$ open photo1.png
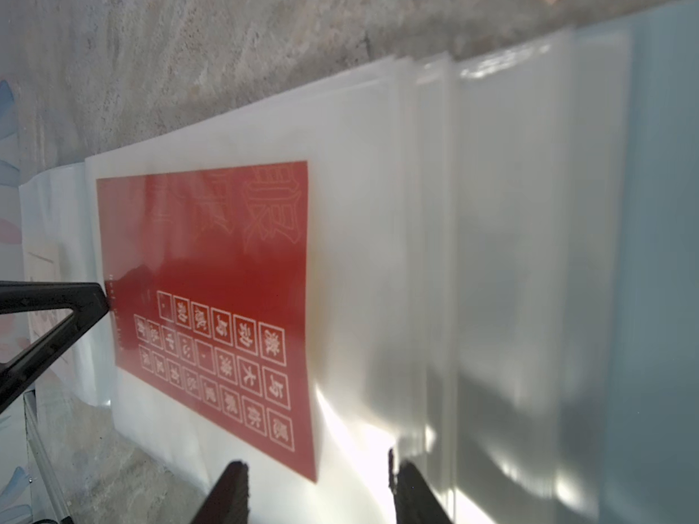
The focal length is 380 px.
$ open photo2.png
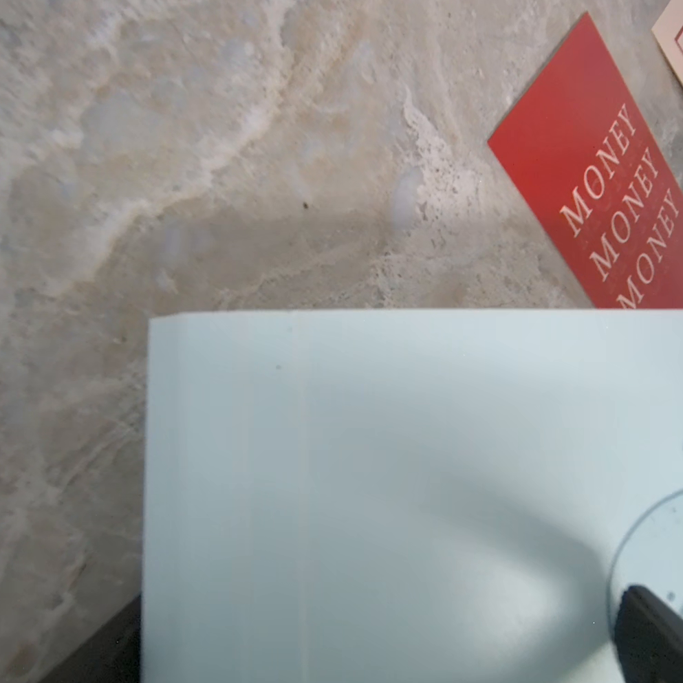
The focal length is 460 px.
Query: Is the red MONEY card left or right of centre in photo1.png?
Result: left
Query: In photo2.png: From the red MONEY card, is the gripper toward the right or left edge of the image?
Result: left
